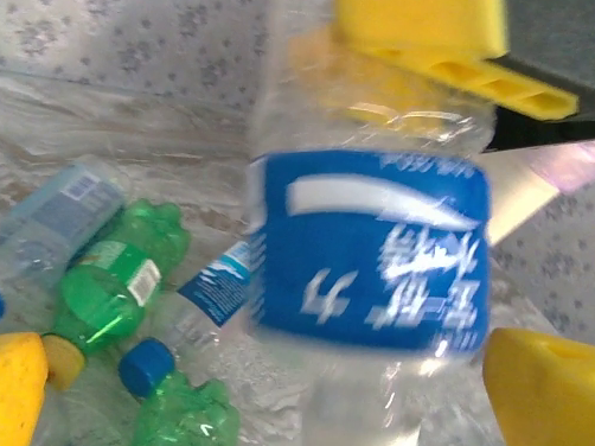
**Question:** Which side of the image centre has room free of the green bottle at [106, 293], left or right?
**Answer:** right

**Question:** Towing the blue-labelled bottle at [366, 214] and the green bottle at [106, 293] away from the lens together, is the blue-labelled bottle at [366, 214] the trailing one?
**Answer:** yes

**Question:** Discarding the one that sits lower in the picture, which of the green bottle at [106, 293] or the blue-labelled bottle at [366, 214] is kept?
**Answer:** the blue-labelled bottle

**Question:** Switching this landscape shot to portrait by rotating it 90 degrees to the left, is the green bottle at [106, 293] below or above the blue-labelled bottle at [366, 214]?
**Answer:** below

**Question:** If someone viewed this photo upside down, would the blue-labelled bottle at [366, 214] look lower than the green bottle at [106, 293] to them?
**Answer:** yes

